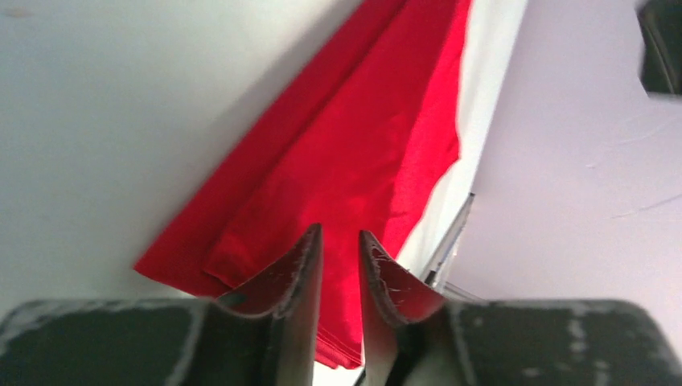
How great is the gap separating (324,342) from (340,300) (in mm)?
30

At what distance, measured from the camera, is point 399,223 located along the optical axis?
0.288m

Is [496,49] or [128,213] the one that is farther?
[496,49]

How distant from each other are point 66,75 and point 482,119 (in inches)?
19.08

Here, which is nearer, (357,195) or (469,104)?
(357,195)

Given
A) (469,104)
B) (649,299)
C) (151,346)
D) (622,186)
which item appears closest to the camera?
(151,346)

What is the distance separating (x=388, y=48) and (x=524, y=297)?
77.2cm

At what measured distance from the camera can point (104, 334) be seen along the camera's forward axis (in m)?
0.032

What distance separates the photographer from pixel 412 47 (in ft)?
0.615

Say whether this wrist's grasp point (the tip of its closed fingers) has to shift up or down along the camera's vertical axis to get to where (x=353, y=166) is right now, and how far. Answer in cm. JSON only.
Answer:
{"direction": "up", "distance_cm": 3.2}

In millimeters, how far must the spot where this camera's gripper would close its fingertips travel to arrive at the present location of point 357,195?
46

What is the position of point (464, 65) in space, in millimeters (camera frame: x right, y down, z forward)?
(104, -111, 295)

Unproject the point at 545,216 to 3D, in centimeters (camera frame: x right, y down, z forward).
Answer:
(38.1, 4.2, 64.5)

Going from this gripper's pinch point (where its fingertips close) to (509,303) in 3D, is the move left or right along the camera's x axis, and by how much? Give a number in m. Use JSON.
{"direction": "right", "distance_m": 0.018}

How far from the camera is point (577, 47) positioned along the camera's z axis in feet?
1.594

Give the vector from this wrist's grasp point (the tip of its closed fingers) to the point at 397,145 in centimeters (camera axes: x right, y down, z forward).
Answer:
(3.6, -4.8, 6.6)

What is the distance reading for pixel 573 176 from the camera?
0.581 meters

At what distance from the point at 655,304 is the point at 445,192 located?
1.669ft

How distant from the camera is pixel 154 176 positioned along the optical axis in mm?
86

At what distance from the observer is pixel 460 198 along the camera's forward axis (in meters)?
0.569

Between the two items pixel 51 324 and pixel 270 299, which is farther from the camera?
pixel 270 299

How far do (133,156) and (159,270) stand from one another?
0.112 ft

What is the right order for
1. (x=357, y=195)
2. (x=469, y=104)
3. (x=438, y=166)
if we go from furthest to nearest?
(x=469, y=104) > (x=438, y=166) > (x=357, y=195)

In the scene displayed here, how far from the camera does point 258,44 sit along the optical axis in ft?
0.323

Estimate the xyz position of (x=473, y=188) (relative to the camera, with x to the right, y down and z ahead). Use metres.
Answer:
(0.265, -0.012, 0.701)

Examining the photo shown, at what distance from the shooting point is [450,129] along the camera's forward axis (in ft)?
1.070

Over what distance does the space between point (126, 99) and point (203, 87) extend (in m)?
0.020
